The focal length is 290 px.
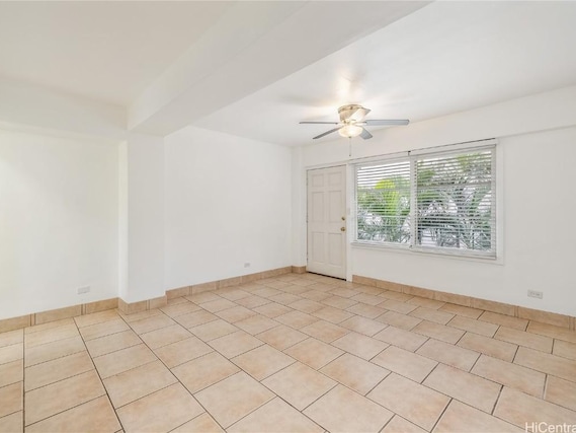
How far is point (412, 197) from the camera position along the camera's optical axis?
4380 millimetres

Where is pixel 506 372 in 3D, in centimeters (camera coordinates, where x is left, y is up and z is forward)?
(-174, -124, 229)

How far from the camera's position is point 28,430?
1.67 meters

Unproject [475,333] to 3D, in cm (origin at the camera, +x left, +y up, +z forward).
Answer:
(-197, -122, 303)

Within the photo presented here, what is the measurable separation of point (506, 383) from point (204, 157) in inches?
170

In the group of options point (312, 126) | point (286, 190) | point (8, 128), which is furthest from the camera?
point (286, 190)

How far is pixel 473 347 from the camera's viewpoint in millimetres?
2714

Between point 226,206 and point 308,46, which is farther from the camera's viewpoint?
point 226,206

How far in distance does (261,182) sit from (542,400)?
4.45 metres

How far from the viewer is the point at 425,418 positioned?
179 centimetres

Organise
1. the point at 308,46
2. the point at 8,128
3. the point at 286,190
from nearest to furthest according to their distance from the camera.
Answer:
1. the point at 308,46
2. the point at 8,128
3. the point at 286,190

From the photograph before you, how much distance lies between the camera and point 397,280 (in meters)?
4.52

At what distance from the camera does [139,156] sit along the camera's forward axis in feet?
11.9

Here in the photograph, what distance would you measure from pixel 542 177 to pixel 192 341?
4.21 m

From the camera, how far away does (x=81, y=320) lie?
130 inches

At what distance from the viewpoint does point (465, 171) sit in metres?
3.89

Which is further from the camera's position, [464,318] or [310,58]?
[464,318]

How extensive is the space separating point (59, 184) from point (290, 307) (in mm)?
3182

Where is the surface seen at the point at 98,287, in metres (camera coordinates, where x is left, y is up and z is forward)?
(2.44, -0.91, 3.65)

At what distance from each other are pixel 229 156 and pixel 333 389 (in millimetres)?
3777

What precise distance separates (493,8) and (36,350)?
452 cm

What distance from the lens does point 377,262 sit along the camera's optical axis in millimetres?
4781

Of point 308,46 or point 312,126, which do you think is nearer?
point 308,46
